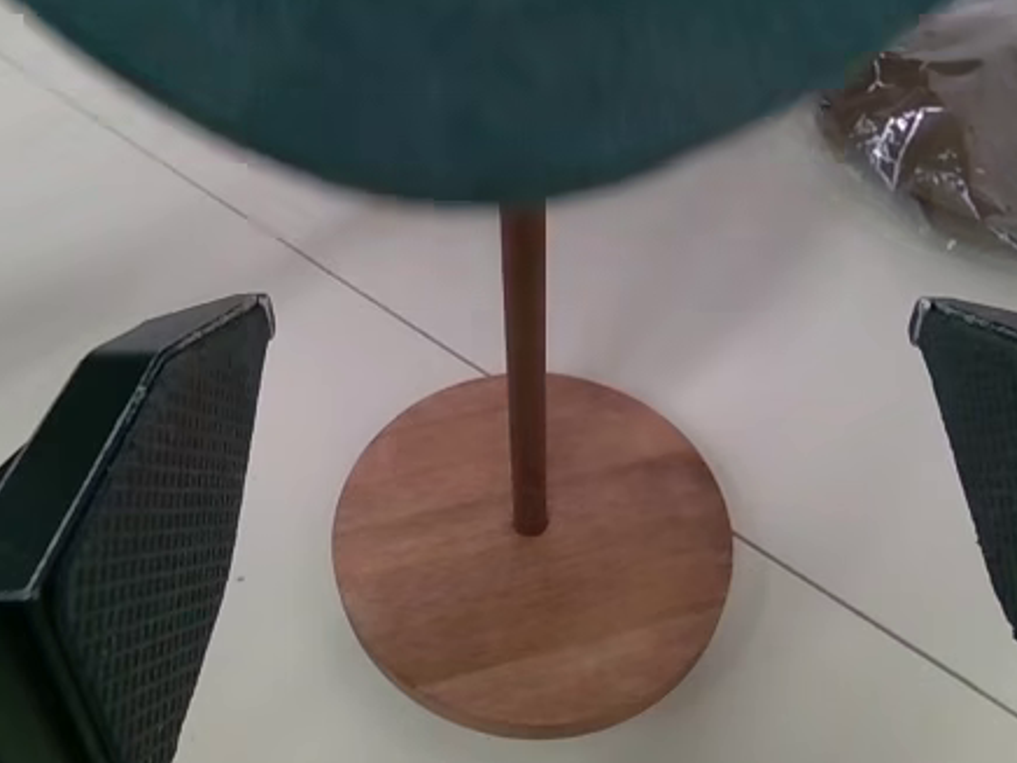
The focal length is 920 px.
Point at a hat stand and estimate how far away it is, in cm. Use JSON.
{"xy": [546, 612], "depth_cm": 31.2}
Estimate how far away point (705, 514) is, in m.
0.34
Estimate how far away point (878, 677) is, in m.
0.30
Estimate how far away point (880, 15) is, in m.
0.10
